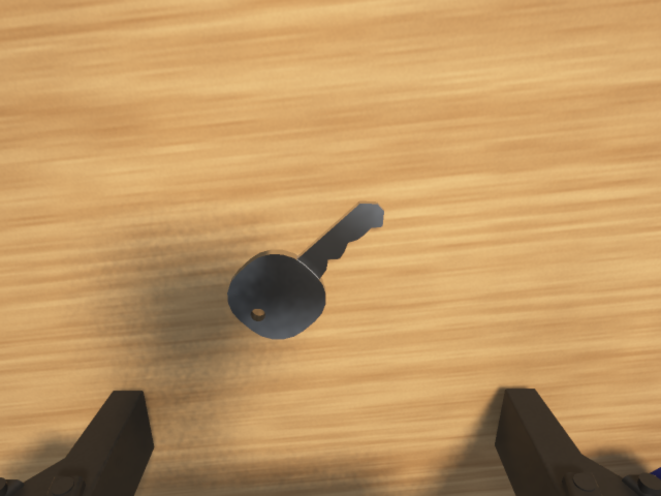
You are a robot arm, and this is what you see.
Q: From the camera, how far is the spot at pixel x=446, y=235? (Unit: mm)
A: 122 mm
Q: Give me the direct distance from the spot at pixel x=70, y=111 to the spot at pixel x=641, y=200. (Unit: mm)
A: 139 mm
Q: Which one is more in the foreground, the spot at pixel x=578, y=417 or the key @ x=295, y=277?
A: the key @ x=295, y=277
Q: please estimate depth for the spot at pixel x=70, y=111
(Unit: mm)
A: 107 mm
